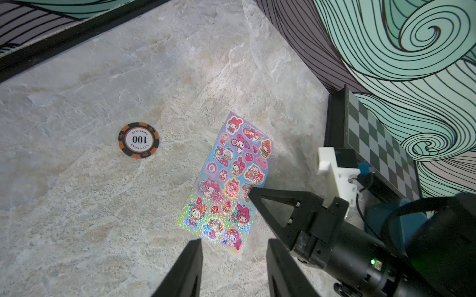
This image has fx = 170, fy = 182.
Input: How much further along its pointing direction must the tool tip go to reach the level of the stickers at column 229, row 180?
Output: 0.132 m ahead.
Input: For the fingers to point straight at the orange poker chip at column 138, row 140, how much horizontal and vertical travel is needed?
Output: I'd say 0.113 m to the left and 0.010 m up.
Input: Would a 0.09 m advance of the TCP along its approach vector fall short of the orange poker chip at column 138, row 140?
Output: yep
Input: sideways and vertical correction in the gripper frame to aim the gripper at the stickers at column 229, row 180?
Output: In the gripper's frame, pointing the fingers straight at the stickers at column 229, row 180 calls for a shift of 0.008 m to the left and 0.053 m down.
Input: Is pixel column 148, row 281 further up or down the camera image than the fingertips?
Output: In the camera image, pixel column 148, row 281 appears further down.
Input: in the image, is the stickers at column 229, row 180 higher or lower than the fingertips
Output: In the image, the stickers at column 229, row 180 appears higher than the fingertips.
